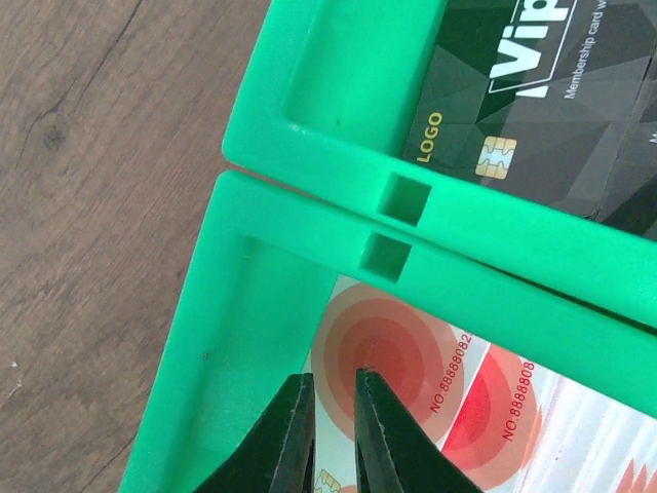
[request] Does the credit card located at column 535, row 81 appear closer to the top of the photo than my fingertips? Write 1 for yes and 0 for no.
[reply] 1
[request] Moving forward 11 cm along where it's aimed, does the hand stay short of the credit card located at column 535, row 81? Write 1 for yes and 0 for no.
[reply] 0
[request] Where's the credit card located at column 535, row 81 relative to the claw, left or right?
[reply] Right
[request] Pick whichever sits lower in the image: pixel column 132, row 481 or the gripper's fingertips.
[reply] Pixel column 132, row 481
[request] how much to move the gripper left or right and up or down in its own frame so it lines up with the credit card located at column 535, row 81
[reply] 5.6 cm right; 6.7 cm up
